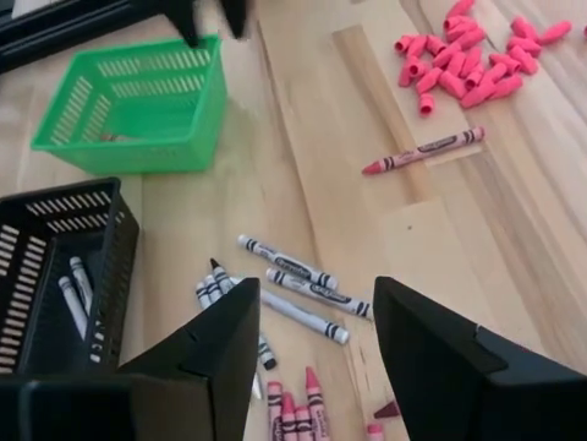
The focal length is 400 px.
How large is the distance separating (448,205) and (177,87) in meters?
0.268

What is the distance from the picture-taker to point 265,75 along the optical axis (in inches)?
14.86

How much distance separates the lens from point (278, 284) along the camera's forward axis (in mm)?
277

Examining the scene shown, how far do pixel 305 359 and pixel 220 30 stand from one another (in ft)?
1.159

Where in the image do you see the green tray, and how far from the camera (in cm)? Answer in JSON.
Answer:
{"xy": [133, 104], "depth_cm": 39.7}

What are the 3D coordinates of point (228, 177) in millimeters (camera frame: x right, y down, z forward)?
(-55, -36, 333)

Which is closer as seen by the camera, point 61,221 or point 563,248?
point 563,248

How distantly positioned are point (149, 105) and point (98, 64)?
5.8 centimetres

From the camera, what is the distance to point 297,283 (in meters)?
0.271

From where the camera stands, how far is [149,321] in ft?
0.943

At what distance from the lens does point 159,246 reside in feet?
1.034

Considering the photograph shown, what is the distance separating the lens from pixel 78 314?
0.293m

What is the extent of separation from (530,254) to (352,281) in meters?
0.113

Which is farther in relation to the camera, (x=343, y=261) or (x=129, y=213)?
(x=129, y=213)

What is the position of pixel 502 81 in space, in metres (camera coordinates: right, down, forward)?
(0.159, -0.106, 0.304)

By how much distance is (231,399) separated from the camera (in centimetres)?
7.1

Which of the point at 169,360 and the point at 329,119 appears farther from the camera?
the point at 329,119

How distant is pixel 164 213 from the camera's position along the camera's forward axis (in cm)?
33.0
